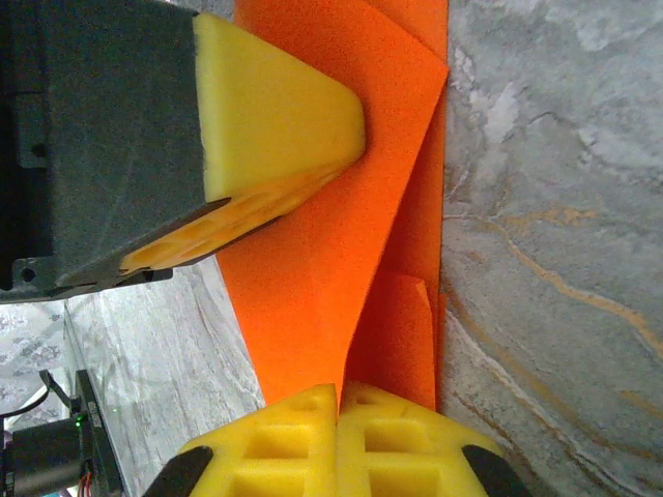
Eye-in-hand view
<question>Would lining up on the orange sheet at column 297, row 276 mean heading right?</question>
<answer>no</answer>
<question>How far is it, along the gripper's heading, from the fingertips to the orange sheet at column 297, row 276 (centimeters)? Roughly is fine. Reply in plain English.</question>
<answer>Along where the gripper points, the separation between its tips and the orange sheet at column 297, row 276 is 3 centimeters.</answer>
